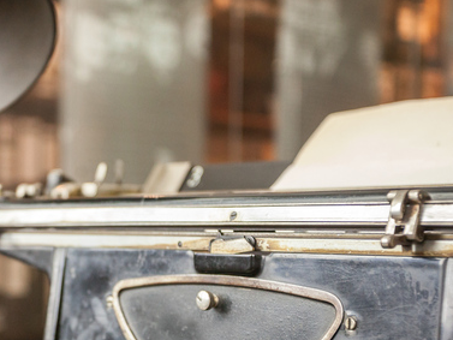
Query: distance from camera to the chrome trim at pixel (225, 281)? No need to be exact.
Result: approx. 78 cm
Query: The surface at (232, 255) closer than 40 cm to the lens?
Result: no
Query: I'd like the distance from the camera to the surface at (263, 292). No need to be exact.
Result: approx. 76 cm
